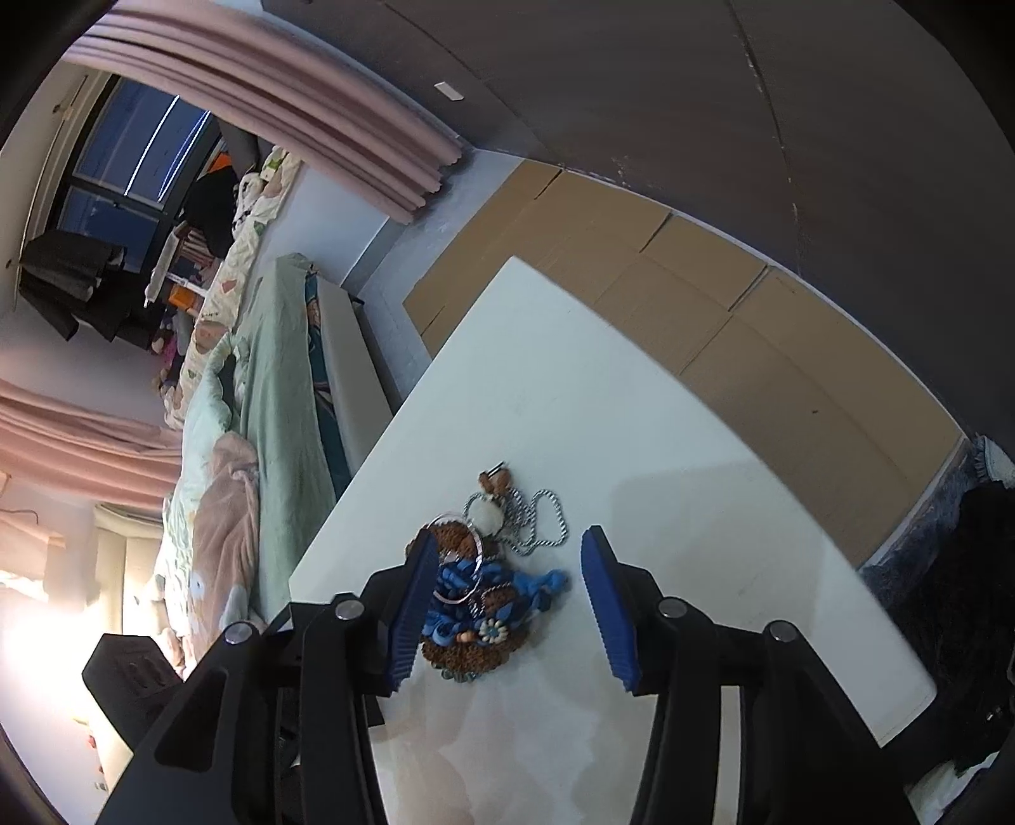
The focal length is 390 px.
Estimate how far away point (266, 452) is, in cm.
60.7
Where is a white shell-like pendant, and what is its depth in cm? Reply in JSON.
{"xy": [484, 514], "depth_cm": 20.5}
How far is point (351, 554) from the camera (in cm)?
32.3
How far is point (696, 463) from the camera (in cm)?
15.6
